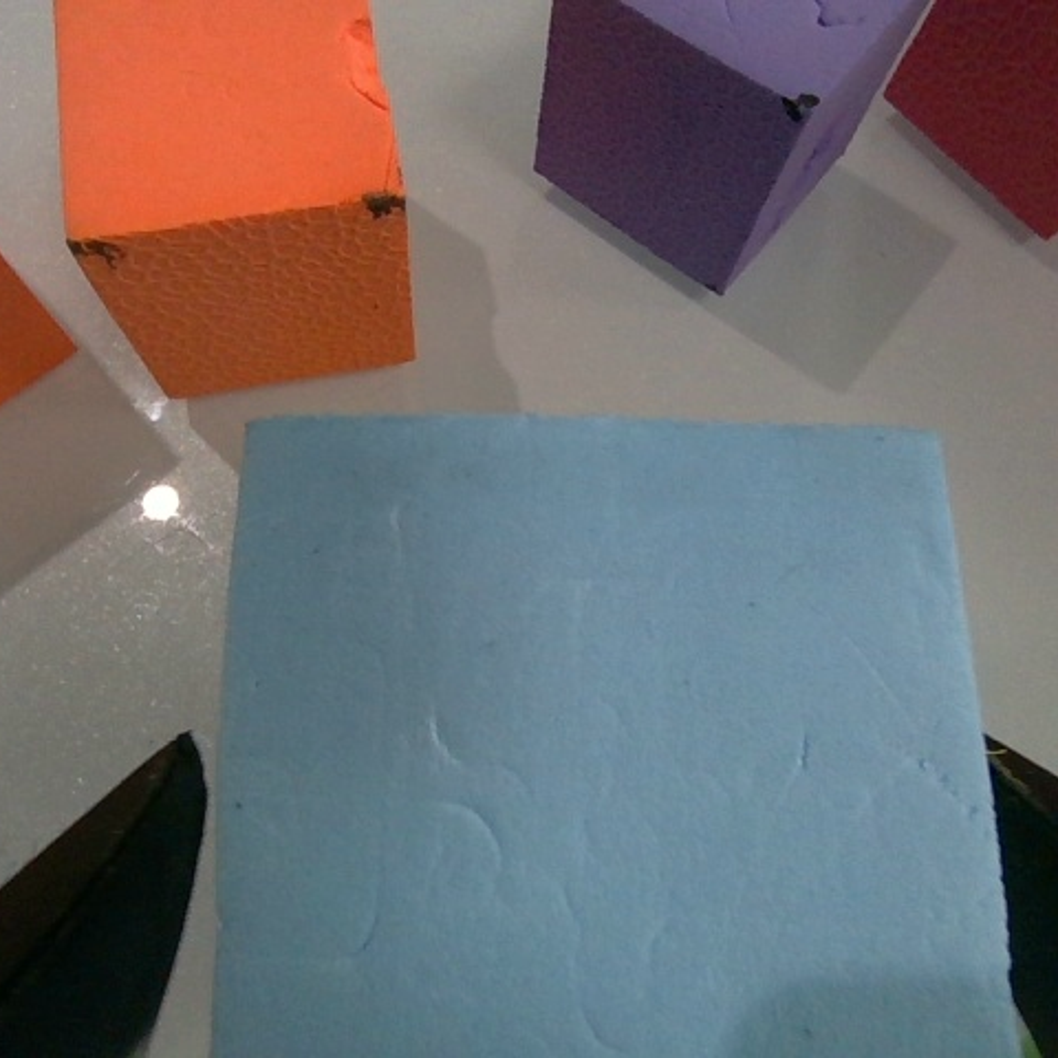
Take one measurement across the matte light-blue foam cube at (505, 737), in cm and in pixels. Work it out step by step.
Real size ≈ 5.9 cm
Edges: (223, 737), (979, 737)
Apparent size = 979 - 223 = 756 px
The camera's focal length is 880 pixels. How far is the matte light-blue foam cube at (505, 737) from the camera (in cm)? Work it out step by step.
Distance = focal length · real size / apparent size = 880 · 5.9 / 756 = 6.9 cm
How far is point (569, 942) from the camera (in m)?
0.06
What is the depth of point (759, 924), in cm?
6.5
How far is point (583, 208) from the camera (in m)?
0.23
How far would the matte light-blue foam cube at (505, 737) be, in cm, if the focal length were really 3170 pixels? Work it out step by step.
Distance = focal length · real size / apparent size = 3170 · 5.9 / 756 = 24.7 cm
